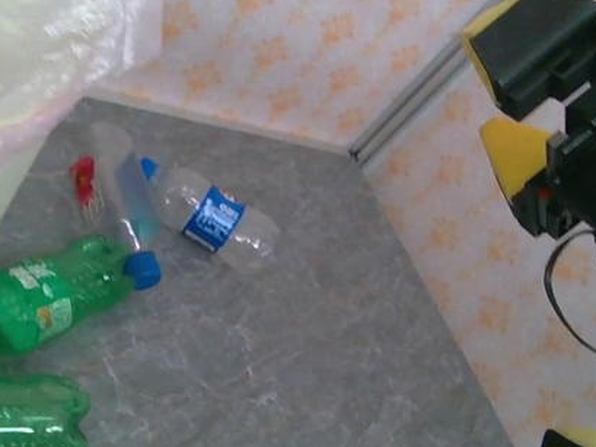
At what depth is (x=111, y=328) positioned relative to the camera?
459mm

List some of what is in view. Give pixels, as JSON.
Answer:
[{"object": "blue-labelled clear bottle", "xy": [217, 220]}, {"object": "red-marked clear bottle", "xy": [115, 181]}]

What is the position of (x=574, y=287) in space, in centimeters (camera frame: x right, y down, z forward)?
(34.6, 8.1, 74.6)

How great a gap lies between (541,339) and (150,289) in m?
0.525

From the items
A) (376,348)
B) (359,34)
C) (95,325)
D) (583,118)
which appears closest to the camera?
(583,118)

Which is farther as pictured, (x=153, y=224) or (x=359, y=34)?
(x=359, y=34)

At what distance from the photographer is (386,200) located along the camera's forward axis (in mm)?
963

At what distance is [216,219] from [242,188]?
0.488 ft

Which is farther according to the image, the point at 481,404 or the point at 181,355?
the point at 481,404

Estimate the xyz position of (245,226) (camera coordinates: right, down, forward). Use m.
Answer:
(-0.052, 0.003, 0.565)

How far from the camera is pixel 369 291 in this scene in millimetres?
724

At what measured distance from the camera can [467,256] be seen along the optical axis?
85.4cm

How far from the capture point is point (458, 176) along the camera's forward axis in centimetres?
87.5

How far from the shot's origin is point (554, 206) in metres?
0.342

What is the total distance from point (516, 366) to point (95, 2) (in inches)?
29.53

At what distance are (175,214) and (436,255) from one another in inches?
18.65

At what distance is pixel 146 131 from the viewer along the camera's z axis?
651mm

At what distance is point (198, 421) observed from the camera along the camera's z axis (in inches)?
17.96
